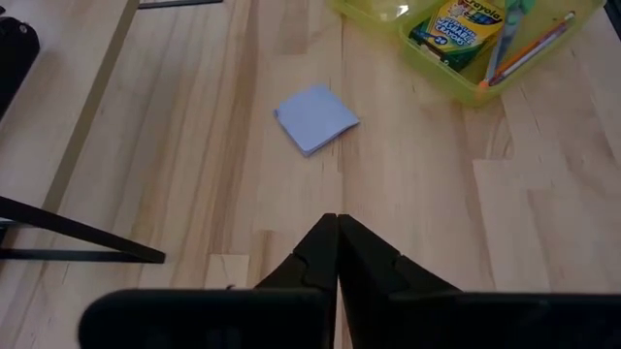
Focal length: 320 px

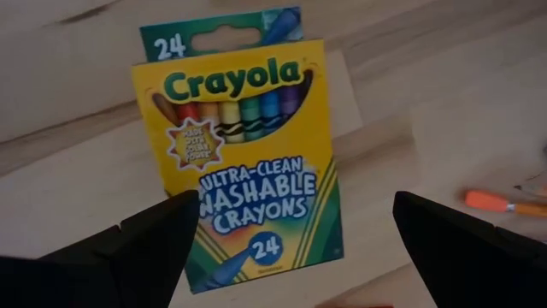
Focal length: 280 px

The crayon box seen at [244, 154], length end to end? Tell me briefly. Somewhere around 11.0cm.
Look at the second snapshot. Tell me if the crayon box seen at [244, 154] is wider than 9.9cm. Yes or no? No
